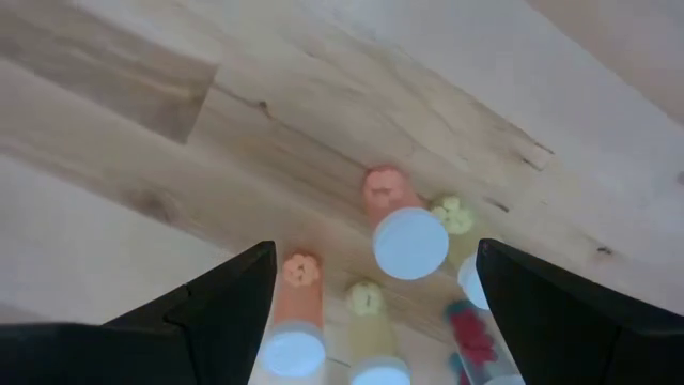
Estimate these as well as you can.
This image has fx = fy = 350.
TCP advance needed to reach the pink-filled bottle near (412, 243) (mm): 13
